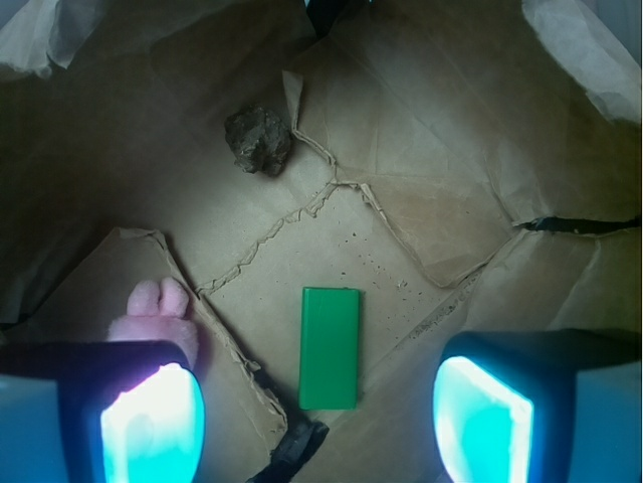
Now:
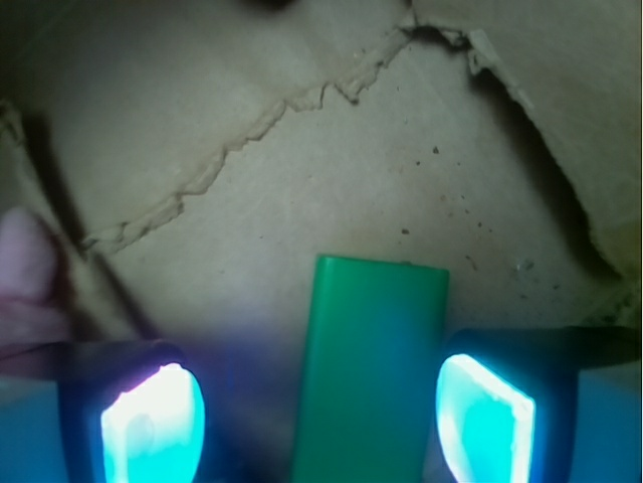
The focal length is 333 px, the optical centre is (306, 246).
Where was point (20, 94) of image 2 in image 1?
[155, 221]
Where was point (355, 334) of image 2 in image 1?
[320, 320]
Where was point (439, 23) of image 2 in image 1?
[347, 182]
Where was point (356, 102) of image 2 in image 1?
[315, 216]
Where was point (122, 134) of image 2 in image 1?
[210, 239]
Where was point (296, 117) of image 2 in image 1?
[289, 225]
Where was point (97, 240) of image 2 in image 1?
[202, 289]
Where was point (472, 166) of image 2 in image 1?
[372, 240]
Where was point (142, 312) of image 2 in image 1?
[224, 320]
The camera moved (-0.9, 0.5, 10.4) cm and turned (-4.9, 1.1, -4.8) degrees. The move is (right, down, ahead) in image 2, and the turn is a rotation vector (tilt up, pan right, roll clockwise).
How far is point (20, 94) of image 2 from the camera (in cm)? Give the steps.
Match in image 1: (155, 221)
Lens distortion: too large to triangulate
Depth by eye ≈ 8.4 cm
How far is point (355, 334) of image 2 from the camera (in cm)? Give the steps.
Match in image 1: (320, 320)
Lens distortion: small
Without the rotation = (320, 320) rotated by (4.9, -1.1, 4.8) degrees = (308, 291)
Disparity in x = 308 - 355 = -47 px
Pixels from centre = 308 - 306 = 2 px
Depth = (focal length · move right - pixels from centre · move ahead) / disparity = (333 · (-0.9) - 2 · 10.4) / (-47) = (-299.7 - 20.8) / (-47) = -320.5 / (-47) = 6.8 cm
